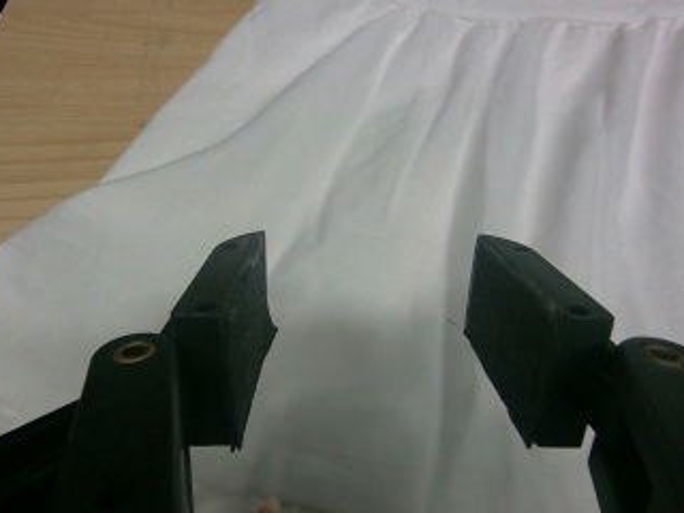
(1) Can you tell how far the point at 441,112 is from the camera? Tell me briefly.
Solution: 0.212 m, roughly.
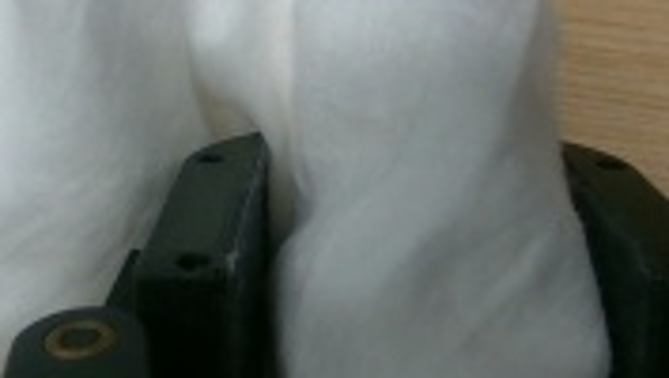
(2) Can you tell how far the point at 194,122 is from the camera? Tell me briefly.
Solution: 0.109 m, roughly.
